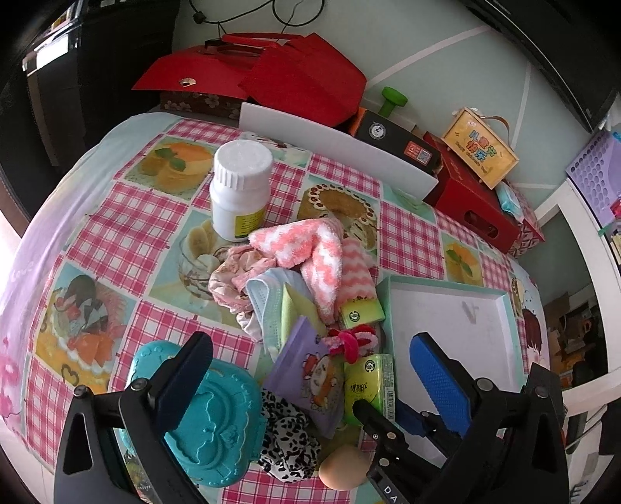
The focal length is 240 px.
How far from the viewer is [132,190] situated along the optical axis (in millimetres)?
229

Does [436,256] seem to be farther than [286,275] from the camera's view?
Yes

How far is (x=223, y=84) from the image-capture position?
34.2 centimetres

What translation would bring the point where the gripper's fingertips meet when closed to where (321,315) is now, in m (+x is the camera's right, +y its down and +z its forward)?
(0.011, 0.010, 0.083)

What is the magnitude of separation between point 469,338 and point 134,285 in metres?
0.425

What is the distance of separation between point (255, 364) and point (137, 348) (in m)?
0.113

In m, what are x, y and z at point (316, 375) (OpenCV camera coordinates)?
(0.005, 0.079, 0.159)

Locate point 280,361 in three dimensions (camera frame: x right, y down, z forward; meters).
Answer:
(-0.018, 0.062, 0.145)

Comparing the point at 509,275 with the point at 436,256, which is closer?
the point at 436,256

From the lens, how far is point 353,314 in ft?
0.733

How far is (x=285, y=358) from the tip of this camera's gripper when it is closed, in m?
0.034

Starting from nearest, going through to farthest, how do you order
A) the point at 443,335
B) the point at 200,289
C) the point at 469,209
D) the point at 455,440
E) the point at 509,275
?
1. the point at 455,440
2. the point at 200,289
3. the point at 443,335
4. the point at 509,275
5. the point at 469,209

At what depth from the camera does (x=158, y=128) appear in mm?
291

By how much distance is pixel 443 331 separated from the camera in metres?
0.271

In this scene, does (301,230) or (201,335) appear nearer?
(201,335)

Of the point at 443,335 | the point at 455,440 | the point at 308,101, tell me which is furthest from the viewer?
the point at 308,101

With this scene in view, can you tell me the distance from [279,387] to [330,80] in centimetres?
47.0

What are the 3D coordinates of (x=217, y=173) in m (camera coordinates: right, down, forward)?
(-0.075, -0.075, 0.172)

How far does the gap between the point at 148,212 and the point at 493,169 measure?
2.392 feet

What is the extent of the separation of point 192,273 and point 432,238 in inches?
13.82

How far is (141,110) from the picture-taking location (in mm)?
407

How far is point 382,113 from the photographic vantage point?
53.4 centimetres

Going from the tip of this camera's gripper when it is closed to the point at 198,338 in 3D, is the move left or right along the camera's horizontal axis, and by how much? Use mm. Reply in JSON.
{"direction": "left", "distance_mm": 49}

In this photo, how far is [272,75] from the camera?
0.306 m

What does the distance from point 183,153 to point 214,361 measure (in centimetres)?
30.0

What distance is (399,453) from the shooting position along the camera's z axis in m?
0.111

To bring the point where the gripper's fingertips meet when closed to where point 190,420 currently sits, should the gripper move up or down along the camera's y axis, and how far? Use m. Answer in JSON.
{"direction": "down", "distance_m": 0.045}
